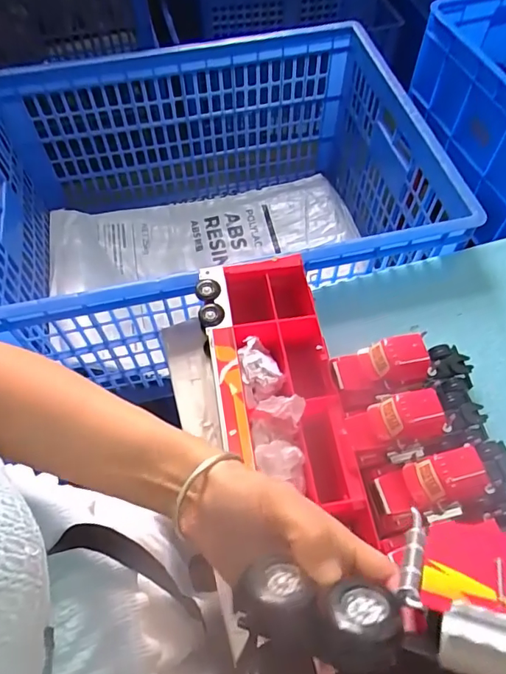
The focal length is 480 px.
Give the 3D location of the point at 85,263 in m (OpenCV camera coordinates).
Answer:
(-0.439, -0.193, 1.245)

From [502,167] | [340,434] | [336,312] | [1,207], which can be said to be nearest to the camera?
[340,434]

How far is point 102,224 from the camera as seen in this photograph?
4.156ft

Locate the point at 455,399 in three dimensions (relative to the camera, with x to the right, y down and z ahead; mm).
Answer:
(279, 85, 675)

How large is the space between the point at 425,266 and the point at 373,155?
0.413 meters

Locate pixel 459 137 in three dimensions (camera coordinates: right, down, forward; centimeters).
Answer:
(48.3, -46.9, 111.2)

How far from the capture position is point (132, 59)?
1.014m

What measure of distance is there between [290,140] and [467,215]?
0.691m

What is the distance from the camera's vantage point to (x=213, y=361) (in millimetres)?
624

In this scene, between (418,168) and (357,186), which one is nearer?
(418,168)

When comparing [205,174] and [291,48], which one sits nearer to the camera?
[291,48]

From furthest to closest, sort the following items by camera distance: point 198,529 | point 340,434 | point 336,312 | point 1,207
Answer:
point 1,207 → point 336,312 → point 340,434 → point 198,529

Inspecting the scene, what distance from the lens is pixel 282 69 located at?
110.4 centimetres

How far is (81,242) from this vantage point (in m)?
1.226

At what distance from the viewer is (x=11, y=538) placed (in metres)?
0.216

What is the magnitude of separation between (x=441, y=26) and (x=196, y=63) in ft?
1.866

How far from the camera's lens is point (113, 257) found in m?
1.264

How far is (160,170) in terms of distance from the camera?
1304 millimetres

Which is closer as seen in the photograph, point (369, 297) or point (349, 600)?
point (349, 600)

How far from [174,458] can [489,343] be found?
607 millimetres

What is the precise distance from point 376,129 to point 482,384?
66.1cm

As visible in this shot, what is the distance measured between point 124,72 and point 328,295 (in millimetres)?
699

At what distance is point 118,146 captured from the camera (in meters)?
1.199
